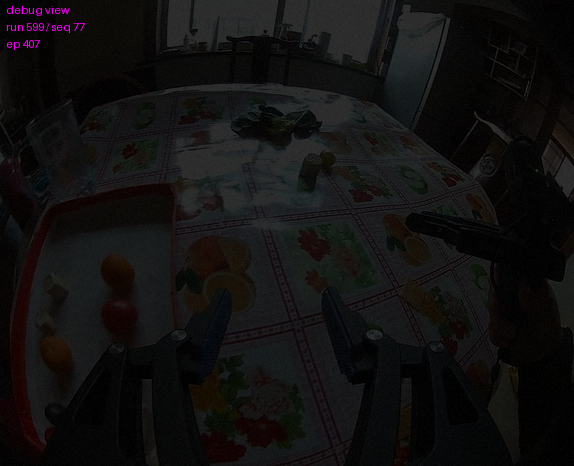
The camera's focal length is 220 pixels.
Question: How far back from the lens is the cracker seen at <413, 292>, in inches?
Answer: 8 inches

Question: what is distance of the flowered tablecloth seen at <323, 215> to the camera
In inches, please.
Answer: 11 inches

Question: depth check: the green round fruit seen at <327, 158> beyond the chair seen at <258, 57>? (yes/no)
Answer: no

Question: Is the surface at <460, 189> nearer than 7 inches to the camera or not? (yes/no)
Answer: no

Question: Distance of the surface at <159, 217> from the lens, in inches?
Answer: 9 inches

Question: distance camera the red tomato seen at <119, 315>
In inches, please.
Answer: 5 inches

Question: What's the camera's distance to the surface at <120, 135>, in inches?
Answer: 13 inches

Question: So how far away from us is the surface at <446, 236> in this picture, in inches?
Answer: 6 inches

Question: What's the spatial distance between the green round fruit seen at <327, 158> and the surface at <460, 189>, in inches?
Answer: 12 inches

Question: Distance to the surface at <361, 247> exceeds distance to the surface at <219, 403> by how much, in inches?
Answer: 5 inches

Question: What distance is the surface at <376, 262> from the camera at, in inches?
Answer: 9 inches

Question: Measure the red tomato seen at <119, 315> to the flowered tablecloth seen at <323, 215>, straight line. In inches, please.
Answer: 10 inches

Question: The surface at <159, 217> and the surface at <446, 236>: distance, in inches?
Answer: 12 inches

